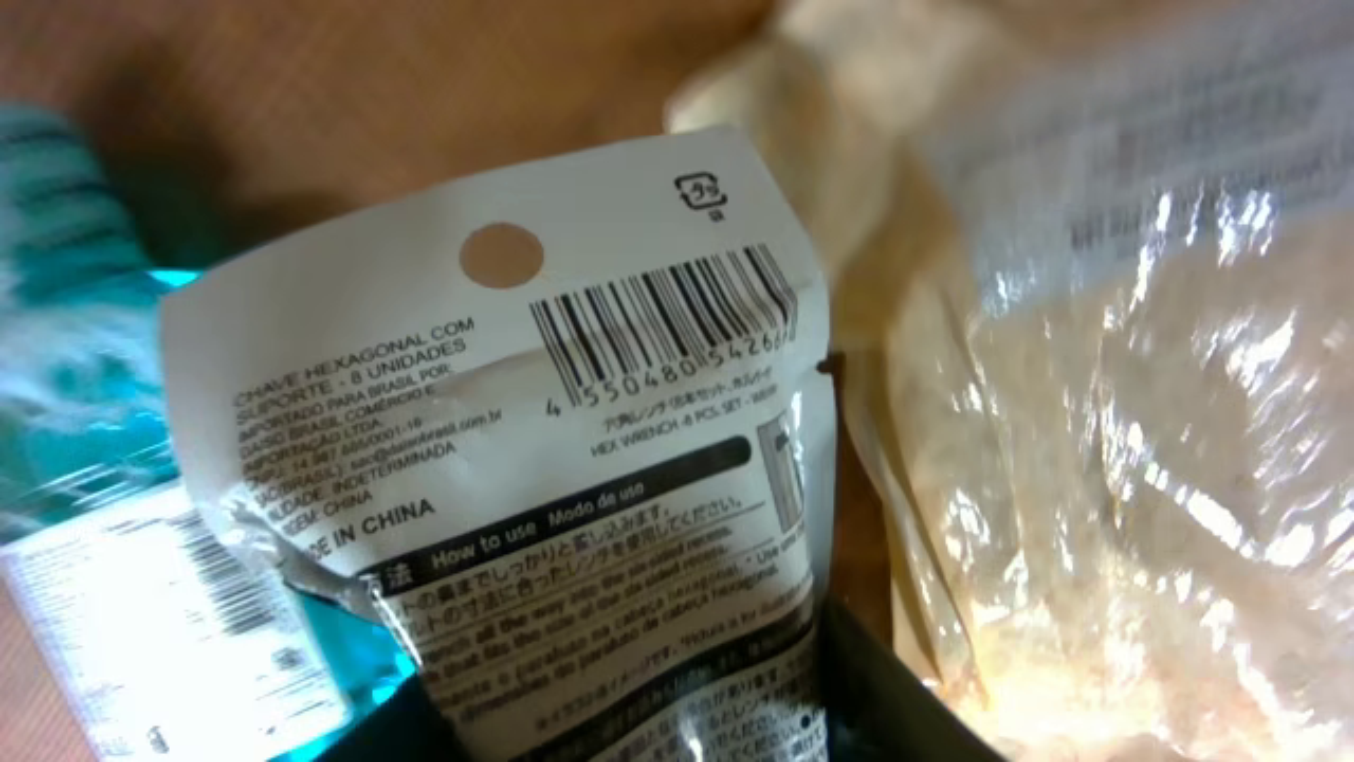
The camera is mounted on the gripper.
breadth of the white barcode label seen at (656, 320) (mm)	12
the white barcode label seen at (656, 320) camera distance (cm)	7
